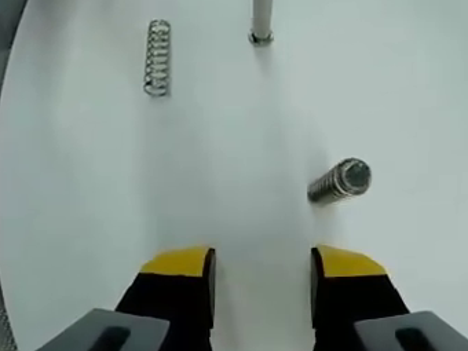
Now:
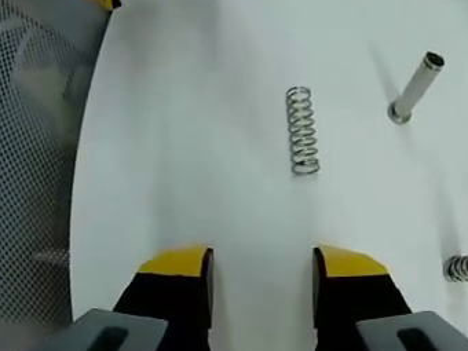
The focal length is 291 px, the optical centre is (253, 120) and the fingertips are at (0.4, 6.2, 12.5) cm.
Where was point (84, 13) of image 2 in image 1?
out of view
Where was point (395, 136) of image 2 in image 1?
[256, 60]
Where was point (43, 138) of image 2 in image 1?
out of view
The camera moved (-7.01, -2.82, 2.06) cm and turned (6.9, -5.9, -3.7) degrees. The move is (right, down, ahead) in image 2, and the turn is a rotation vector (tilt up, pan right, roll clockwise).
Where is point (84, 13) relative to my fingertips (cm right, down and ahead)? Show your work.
In image 1: out of view, so can't triangulate
Depth by eye ~ 22.6 cm
Right of the camera ~ -15.8 cm
Down from the camera ~ -10.0 cm
From the fingertips = (right, down, depth) - fingertips = (-15.8, -10.0, 22.6) - (0.4, 6.2, 12.5) = (-16.2, -16.2, 10.1) cm
Between the fingers? no
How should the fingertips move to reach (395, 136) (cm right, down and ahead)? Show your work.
In image 1: (256, 60)
Lens distortion: too large to triangulate
Depth by eye ~ 17.1 cm
Right of the camera ~ 9.1 cm
Down from the camera ~ 1.1 cm
From the fingertips = (right, down, depth) - fingertips = (9.1, 1.1, 17.1) - (0.4, 6.2, 12.5) = (8.7, -5.1, 4.6) cm
Between the fingers? no
